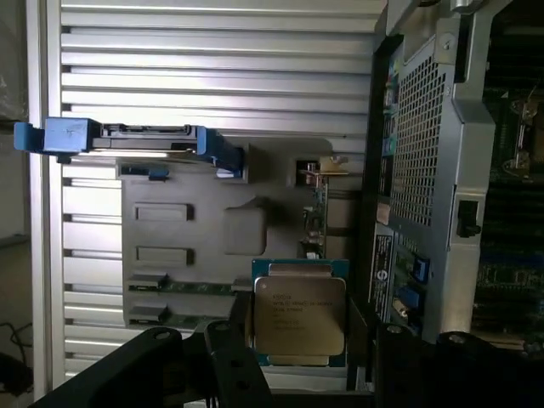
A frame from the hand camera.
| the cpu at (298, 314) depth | 13.7 centimetres |
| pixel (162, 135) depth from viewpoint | 19.6 centimetres |
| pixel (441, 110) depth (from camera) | 19.9 centimetres |
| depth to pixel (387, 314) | 33.1 centimetres |
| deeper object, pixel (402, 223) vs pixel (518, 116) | pixel (518, 116) |
